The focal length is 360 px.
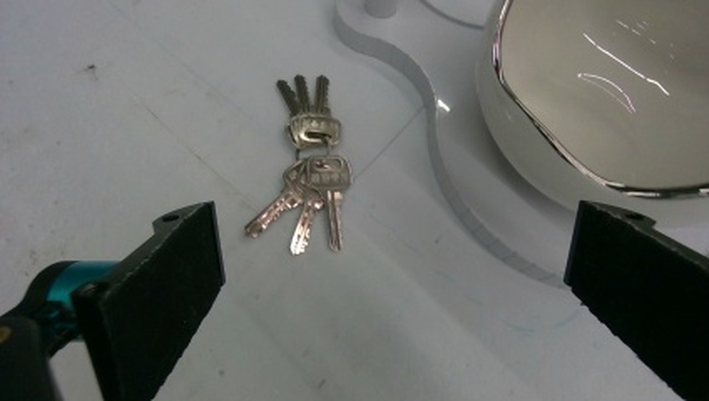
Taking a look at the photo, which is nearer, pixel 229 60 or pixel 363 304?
pixel 363 304

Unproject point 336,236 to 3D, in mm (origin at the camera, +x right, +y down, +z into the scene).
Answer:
(-9, 19, 185)

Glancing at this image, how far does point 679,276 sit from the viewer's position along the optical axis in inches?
2.59

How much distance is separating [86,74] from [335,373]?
22.2cm

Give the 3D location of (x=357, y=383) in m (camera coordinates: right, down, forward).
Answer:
(0.001, 0.082, 0.162)

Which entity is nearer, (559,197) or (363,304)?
(559,197)

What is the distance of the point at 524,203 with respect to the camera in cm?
18.0

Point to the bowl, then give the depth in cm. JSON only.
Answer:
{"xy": [602, 92], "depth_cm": 20.2}

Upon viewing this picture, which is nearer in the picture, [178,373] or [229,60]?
[178,373]

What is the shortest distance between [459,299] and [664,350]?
11.1cm

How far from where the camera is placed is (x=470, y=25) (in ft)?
0.741

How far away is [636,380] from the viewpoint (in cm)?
16.9

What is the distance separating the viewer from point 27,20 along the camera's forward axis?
0.752ft

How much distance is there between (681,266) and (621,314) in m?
0.018

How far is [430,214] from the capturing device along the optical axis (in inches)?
7.61

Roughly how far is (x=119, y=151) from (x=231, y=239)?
8.3cm

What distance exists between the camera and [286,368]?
163 mm

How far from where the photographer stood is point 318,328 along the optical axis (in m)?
0.170
